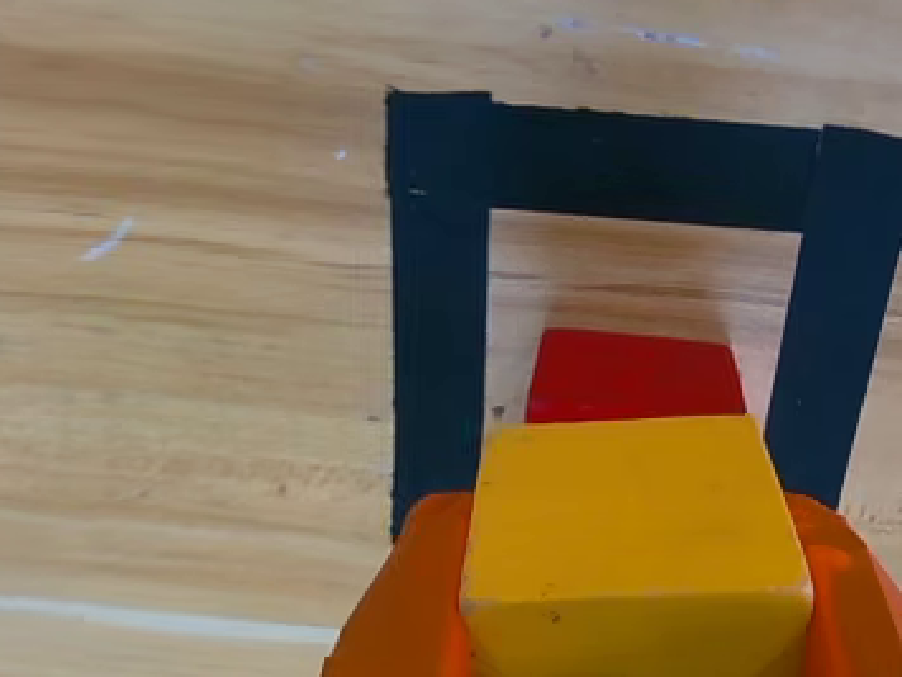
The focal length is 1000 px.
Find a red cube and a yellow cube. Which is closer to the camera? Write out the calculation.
Red cube: at (634, 379), depth: about 19.2 cm
Yellow cube: at (634, 515), depth: about 12.3 cm
Compare the depths: 12.3 < 19.2
Closer to the camera: yellow cube
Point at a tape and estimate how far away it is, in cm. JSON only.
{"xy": [437, 330], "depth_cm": 21.0}
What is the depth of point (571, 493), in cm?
12.7
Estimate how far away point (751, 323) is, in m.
0.206
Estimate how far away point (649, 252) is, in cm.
20.0
